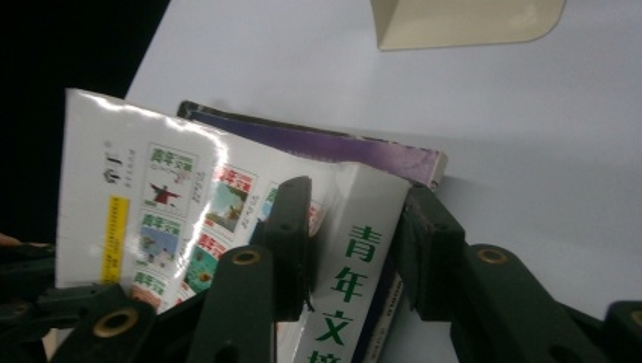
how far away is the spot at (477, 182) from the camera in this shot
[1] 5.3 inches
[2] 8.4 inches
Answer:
[1] 5.3 inches
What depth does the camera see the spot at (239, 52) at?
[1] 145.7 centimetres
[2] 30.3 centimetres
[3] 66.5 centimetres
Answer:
[2] 30.3 centimetres
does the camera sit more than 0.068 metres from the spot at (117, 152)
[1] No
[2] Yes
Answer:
[2] Yes
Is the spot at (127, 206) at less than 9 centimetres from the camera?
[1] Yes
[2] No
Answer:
[2] No
